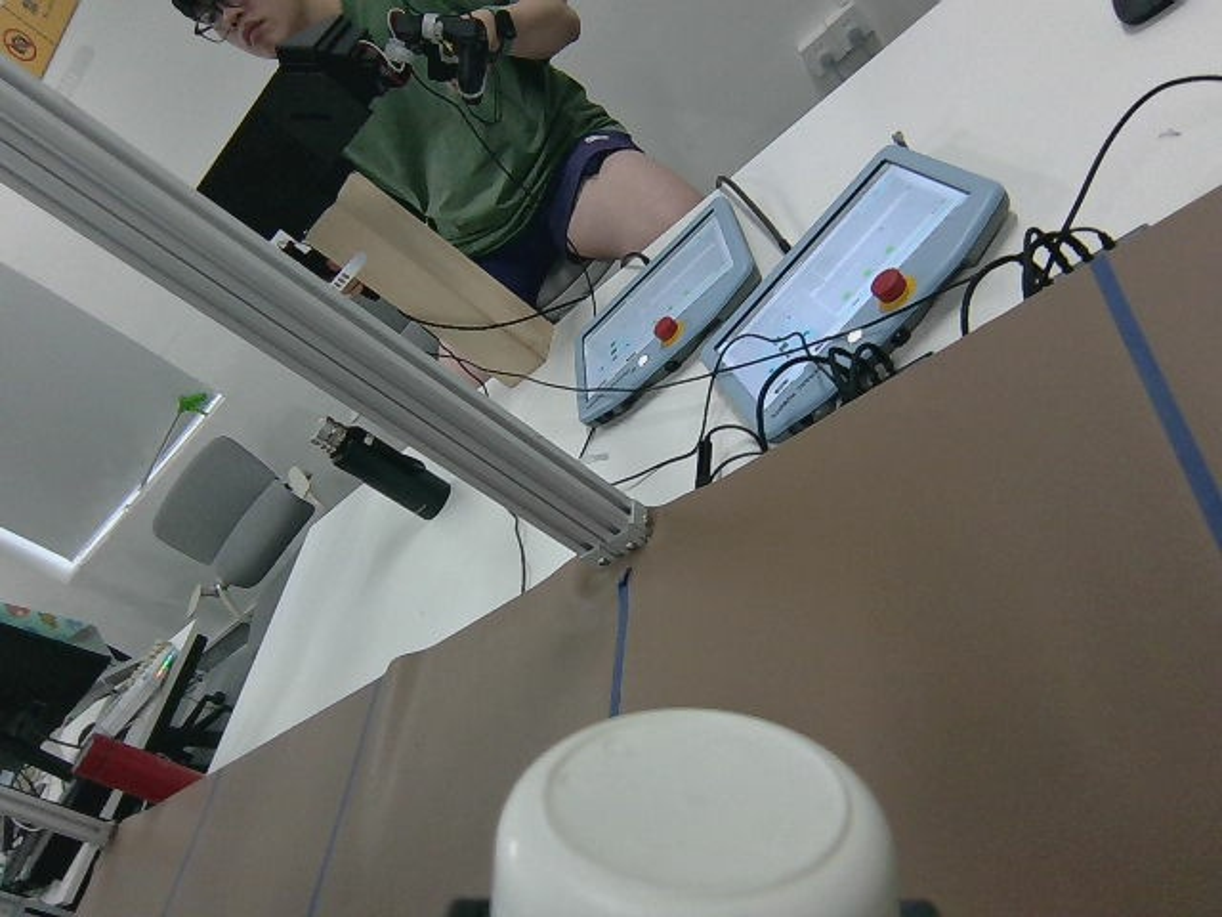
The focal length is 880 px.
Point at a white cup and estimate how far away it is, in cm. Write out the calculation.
Position in the image: (663, 812)
Endpoints: (503, 812), (881, 812)
Size in pixels = 881 - 503 = 378 px
Actual size ≈ 6.3 cm
Distance from the camera = focal length * actual size / size in pixels = 880 * 6.3 / 378 = 14.7 cm
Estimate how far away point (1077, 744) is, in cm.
39.0
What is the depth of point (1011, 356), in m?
0.54
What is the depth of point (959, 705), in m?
0.44
